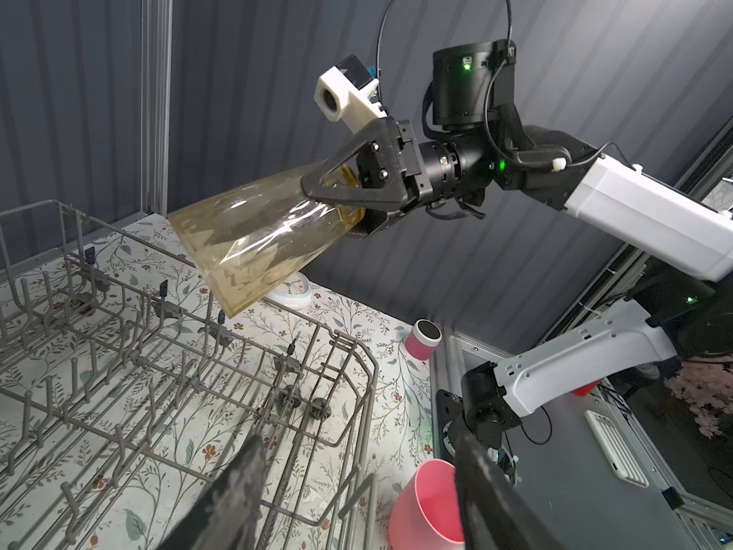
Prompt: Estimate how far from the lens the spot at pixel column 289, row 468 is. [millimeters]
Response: 405 millimeters

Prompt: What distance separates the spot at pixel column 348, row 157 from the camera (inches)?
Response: 9.3 inches

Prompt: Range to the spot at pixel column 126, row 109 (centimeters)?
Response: 58.9 centimeters

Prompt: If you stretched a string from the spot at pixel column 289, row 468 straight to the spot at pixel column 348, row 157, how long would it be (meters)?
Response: 0.374 meters

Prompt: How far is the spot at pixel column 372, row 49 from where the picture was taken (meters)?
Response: 0.548 meters

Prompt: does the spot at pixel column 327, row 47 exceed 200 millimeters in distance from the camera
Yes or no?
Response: yes

